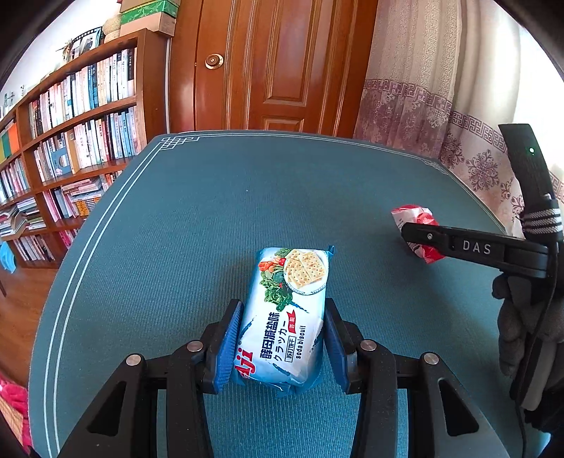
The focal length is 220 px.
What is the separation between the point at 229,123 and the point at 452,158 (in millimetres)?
814

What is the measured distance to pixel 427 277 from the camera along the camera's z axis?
173 mm

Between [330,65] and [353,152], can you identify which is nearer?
[353,152]

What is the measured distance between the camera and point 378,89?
21.34 inches

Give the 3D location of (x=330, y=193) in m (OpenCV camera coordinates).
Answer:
(0.056, -0.064, 0.249)

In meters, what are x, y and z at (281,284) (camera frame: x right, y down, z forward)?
(-0.001, 0.018, 0.105)

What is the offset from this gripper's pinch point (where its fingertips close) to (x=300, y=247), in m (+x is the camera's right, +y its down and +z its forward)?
(0.015, -0.034, 0.051)

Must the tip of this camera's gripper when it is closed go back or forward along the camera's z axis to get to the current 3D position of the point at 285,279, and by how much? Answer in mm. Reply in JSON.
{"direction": "back", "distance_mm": 24}

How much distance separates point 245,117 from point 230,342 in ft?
2.896

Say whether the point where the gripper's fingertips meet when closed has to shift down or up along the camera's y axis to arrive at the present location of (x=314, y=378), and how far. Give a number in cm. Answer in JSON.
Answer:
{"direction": "down", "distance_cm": 2.1}

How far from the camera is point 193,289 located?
0.141m

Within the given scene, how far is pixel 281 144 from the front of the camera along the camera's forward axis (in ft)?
1.145

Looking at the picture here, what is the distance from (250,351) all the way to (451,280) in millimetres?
207

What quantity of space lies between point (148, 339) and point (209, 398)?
54 mm

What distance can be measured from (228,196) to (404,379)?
8.53 inches

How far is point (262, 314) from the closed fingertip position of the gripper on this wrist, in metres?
0.038

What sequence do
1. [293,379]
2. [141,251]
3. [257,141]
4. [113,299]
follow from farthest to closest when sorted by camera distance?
[257,141] > [141,251] > [113,299] > [293,379]

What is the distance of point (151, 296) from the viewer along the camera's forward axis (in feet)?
0.429

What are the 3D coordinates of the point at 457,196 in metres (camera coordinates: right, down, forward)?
(0.363, -0.105, 0.335)

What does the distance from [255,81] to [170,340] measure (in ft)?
2.912

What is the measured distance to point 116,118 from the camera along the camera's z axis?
1.690 ft

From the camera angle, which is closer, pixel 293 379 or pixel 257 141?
pixel 293 379

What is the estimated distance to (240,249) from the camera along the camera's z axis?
6.77 inches

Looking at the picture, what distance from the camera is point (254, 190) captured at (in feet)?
0.772

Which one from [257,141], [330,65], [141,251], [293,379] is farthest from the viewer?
[330,65]

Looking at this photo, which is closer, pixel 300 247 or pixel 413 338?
pixel 413 338

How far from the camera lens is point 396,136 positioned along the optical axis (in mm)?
526
